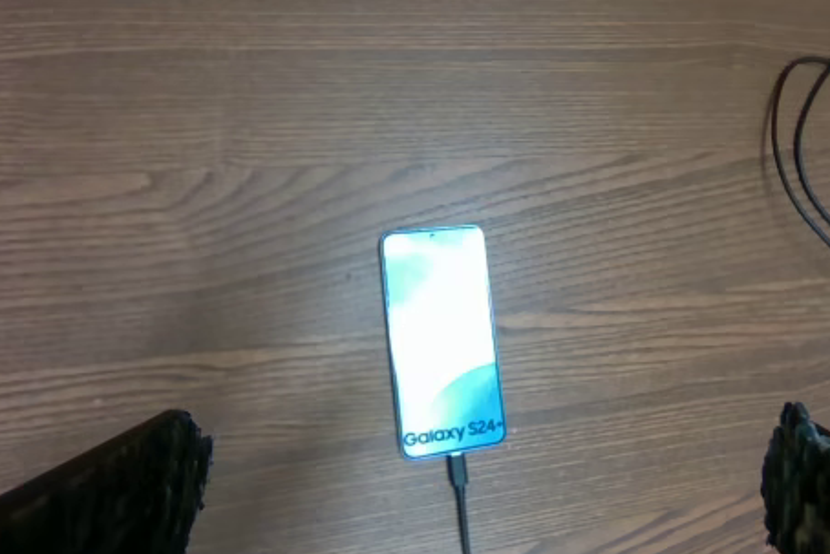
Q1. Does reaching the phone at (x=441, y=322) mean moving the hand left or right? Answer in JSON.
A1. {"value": "left"}

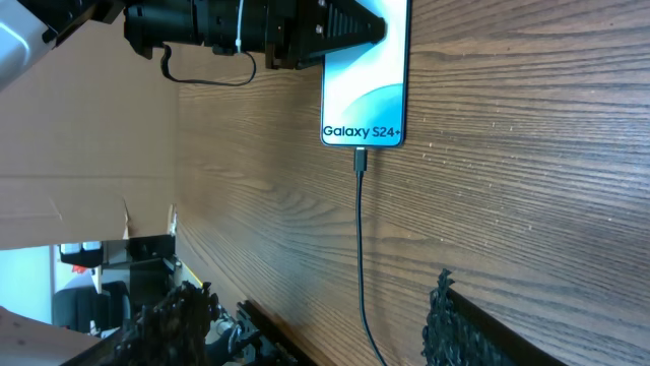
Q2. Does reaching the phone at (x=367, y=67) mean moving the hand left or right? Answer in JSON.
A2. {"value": "right"}

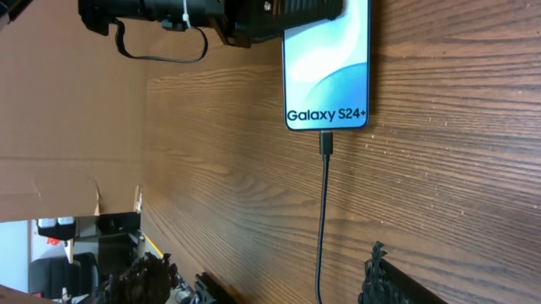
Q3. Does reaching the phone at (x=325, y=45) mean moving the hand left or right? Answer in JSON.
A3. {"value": "right"}

